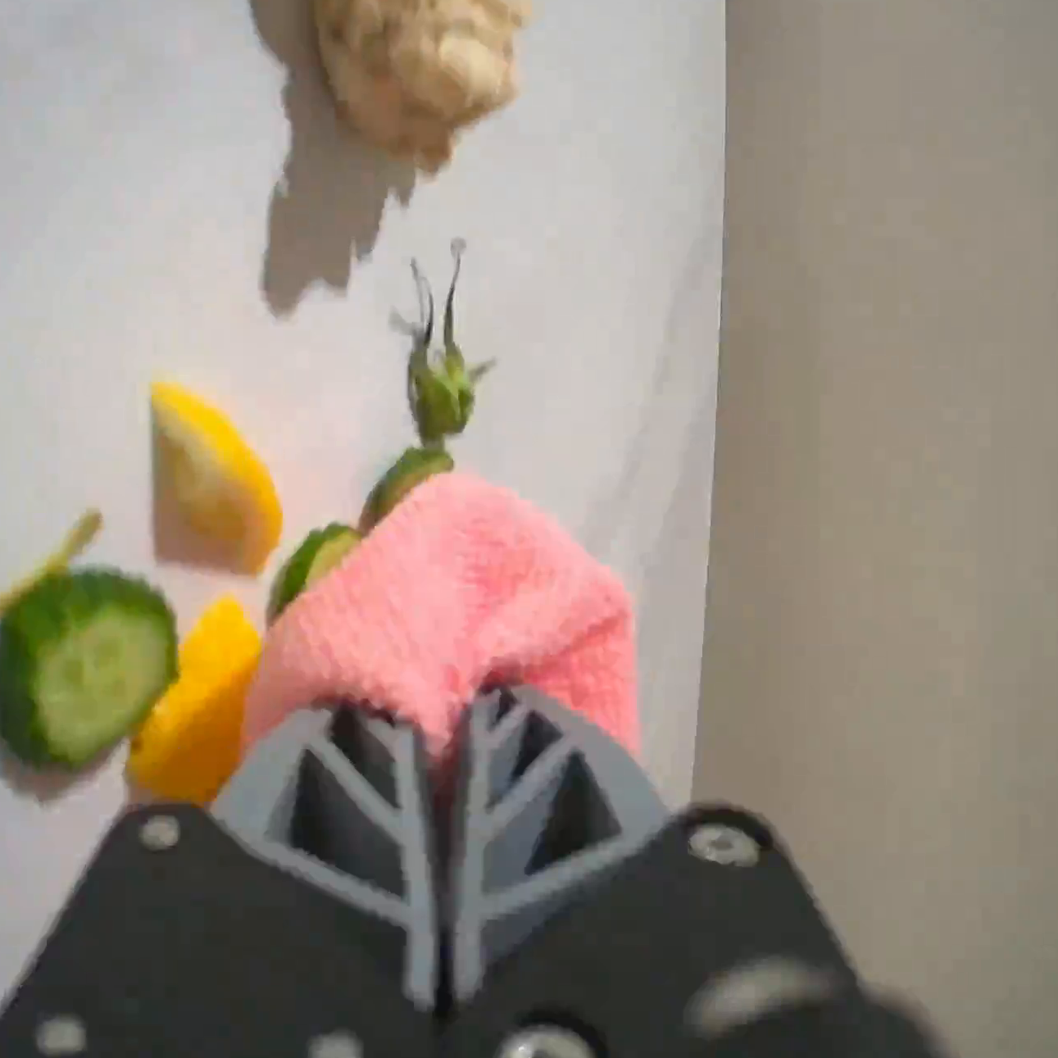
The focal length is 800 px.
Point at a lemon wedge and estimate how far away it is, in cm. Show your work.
Position in the image: (213, 494)
Edges: (174, 503), (248, 444)
Size in the image = sqrt((248 - 174)^2 + (503 - 444)^2) = 95 px
True size ≈ 1.4 cm
Depth = focal length * true size / size in the image = 800 * 1.4 / 95 = 11.8 cm
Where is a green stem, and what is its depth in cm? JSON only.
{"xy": [440, 385], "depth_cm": 18.6}
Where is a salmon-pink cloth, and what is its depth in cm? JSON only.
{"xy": [440, 602], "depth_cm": 11.3}
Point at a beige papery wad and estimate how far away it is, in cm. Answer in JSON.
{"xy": [416, 22], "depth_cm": 13.1}
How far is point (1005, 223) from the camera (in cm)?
71.7
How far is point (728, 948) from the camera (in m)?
0.059
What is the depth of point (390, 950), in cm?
6.3
